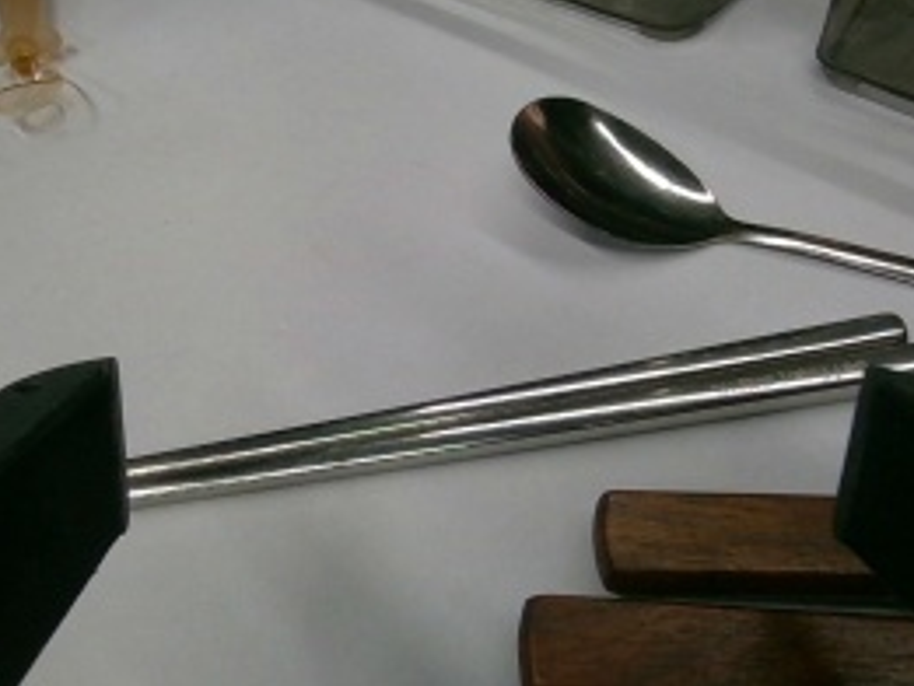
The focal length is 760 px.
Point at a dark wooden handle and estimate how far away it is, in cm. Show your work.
Position in the image: (684, 544)
Edges: (741, 595), (744, 494)
Apparent size = sqrt((744 - 741)**2 + (595 - 494)**2) = 101 px
Actual size ~ 1.5 cm
Depth = focal length * actual size / apparent size = 760 * 1.5 / 101 = 11.3 cm
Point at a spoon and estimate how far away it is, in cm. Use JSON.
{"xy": [600, 169], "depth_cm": 16.5}
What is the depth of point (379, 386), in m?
0.156
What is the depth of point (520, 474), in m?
0.138
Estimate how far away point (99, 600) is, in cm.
13.8
